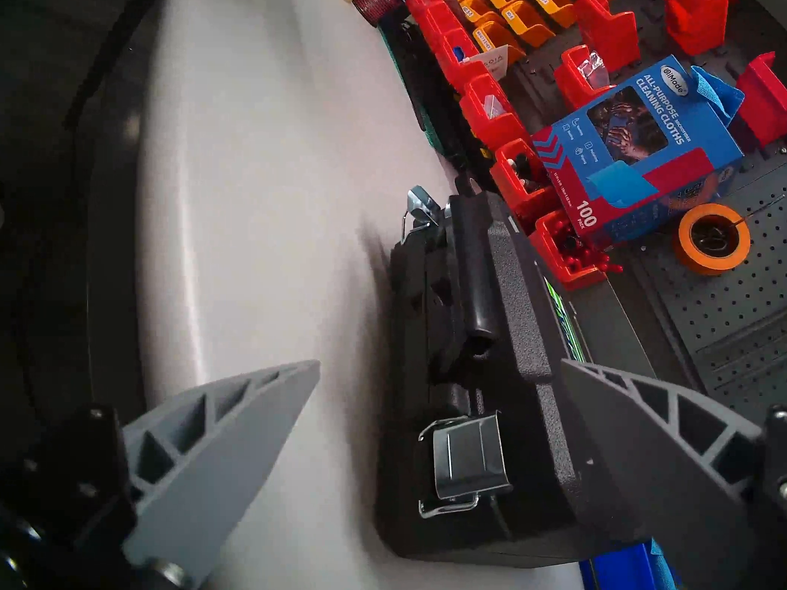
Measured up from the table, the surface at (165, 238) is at 0 in.
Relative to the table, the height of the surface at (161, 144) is 0 in.
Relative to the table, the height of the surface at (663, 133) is 12 in.
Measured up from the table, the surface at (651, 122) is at 12 in.
